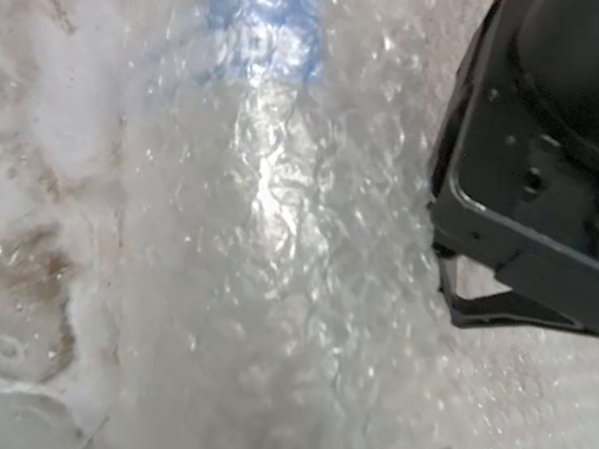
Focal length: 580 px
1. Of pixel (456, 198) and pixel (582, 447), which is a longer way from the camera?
pixel (582, 447)
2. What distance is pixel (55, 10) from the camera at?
148 mm
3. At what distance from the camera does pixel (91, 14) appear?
155 mm
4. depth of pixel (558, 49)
132 mm
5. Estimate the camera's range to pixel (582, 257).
128 mm
